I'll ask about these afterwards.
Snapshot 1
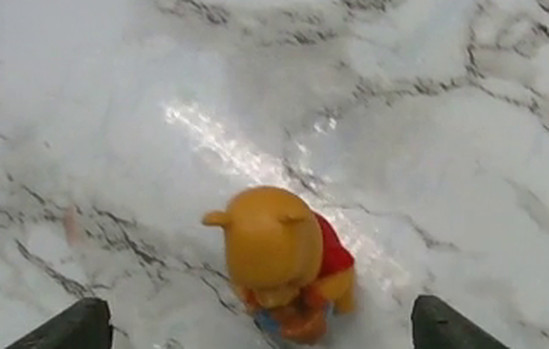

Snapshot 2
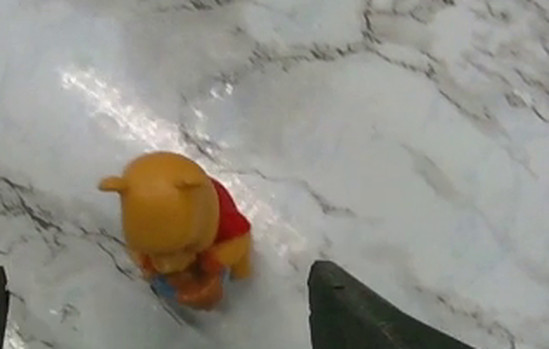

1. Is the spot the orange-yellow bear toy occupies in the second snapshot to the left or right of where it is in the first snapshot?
left
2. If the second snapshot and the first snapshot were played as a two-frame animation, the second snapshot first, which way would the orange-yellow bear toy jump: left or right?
right
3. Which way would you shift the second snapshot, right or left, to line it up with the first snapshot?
right
